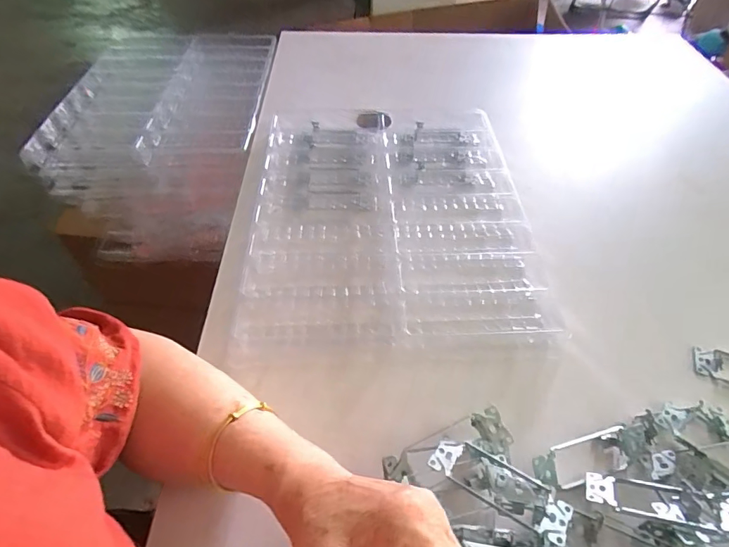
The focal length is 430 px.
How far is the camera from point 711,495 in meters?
0.326

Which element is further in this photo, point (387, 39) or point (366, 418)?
point (387, 39)

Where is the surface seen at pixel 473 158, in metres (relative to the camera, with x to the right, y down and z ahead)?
(0.165, -0.174, 0.648)

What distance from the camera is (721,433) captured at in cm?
38.5

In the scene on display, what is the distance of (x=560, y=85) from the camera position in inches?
39.94

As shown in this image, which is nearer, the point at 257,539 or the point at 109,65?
the point at 257,539

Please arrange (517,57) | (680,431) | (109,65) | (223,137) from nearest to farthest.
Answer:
(680,431), (223,137), (109,65), (517,57)

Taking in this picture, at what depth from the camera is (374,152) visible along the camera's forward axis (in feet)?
2.154

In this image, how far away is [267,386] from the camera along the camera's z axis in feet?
1.378

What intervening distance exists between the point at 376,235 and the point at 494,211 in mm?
160

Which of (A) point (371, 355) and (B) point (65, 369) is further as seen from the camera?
(A) point (371, 355)

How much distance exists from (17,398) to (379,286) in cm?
33.0

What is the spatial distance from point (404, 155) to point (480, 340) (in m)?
0.323

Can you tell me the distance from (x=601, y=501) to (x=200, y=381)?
329 mm

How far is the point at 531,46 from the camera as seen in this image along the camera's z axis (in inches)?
36.74

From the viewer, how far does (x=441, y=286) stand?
496 millimetres

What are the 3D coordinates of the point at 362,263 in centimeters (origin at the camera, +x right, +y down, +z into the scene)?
(-0.3, -1.2, 51.6)

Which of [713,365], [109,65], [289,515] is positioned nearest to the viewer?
[289,515]

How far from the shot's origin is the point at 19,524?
7.96 inches

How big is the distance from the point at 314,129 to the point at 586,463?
0.562 meters

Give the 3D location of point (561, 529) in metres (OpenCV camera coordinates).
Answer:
(0.142, 0.184, 0.313)

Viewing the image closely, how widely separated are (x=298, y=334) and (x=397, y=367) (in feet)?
0.353

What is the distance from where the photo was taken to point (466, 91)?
1014 mm
